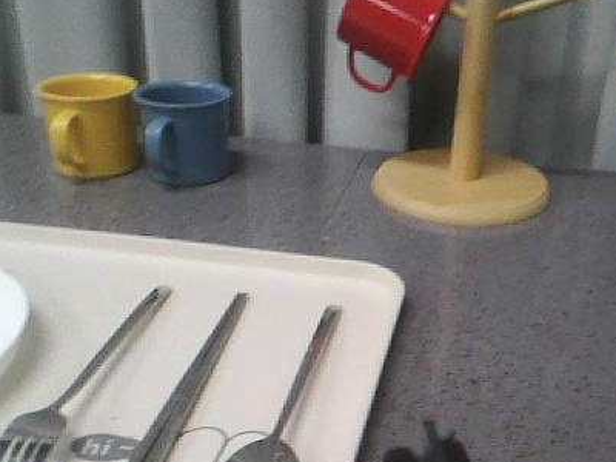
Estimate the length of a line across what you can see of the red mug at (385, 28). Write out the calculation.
True size ~ 6.8 cm
Endpoints: (343, 8), (426, 48)
Size in the image = sqrt((426 - 343)**2 + (48 - 8)**2) = 92 px
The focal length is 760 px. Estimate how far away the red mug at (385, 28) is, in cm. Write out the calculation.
Distance from the camera = focal length * true size / size in the image = 760 * 6.8 / 92 = 56.2 cm
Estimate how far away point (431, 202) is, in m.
0.591
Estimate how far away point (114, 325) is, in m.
0.429
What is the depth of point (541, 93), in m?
0.694
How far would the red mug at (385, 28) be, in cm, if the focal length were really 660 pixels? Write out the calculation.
Distance from the camera = focal length * true size / size in the image = 660 * 6.8 / 92 = 48.8 cm
